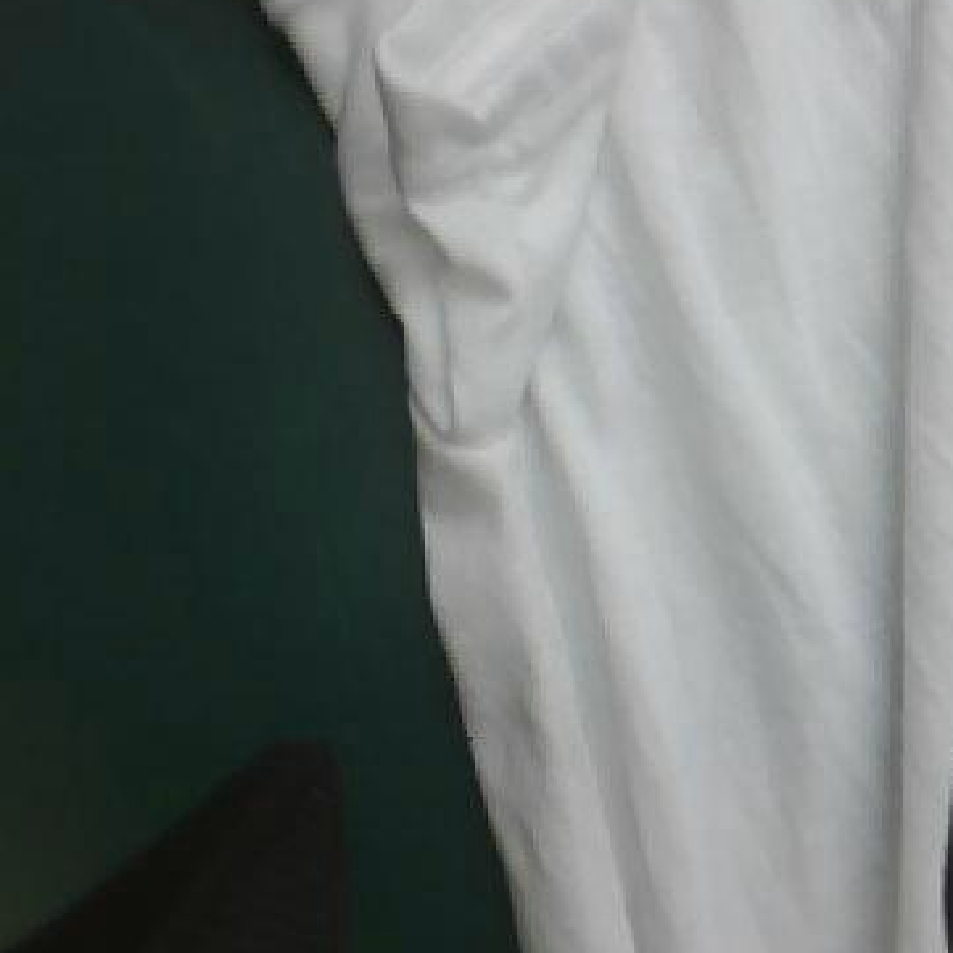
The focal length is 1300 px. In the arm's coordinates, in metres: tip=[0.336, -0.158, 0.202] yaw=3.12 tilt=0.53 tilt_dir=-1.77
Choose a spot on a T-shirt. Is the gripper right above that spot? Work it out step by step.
T-shirt: pixel (951, 328)
Going straight down, the gripper lands at: (588, 768)
Error right in the image ≈ 0.071 m
Error up in the image ≈ 0.081 m
Image right, in the arm's axes = (cos(yaw), sin(yaw)) = (cos(3.12), sin(3.12)) = (-1.000, 0.022)
Image up, in the arm's axes = (-sin(yaw), cos(yaw)) = (-0.022, -1.000)
Move = error right × image right + error up × image up = 0.071 × (-1.000, 0.022) + 0.081 × (-0.022, -1.000) = (-0.073, -0.079) m
Goal = tip + move = (0.336, -0.158) + (-0.073, -0.079) = (0.263, -0.237) m
Length of the move = √((-0.073)² + (-0.079)²) = 0.108 m
Lined up (within 0.02 m)? 0.108 ≥ 0.02, so no
